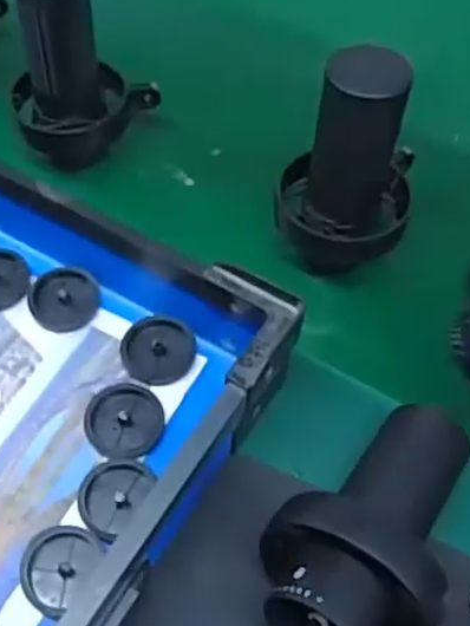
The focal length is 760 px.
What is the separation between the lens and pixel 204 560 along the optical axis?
0.468 meters

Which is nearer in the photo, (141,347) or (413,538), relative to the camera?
(413,538)

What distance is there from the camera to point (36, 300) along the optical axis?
557 mm

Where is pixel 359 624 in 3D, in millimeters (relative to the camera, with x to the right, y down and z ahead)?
(62, 157, 381)

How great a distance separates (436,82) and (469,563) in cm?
57.5

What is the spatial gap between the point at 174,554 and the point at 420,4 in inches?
25.64

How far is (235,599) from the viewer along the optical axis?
1.493ft

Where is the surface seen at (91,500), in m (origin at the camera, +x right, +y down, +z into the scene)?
(-0.092, 0.120, 0.473)

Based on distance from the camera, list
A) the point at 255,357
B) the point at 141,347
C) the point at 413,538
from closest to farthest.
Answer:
the point at 413,538
the point at 255,357
the point at 141,347

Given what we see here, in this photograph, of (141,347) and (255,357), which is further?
(141,347)

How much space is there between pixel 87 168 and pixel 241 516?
34.5 cm

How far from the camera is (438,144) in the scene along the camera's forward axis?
0.900m

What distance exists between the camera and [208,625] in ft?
1.462

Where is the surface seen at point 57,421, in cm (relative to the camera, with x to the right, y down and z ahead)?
(-12.3, 7.5, 51.2)

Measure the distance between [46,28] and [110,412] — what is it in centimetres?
28.3

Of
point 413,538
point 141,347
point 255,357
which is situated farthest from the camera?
point 141,347

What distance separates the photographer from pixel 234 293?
0.485 metres

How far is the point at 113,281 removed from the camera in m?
0.569

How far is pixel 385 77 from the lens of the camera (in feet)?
1.617

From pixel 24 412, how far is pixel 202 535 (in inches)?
5.91

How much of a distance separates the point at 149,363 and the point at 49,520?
0.424 ft

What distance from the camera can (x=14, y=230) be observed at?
592 mm
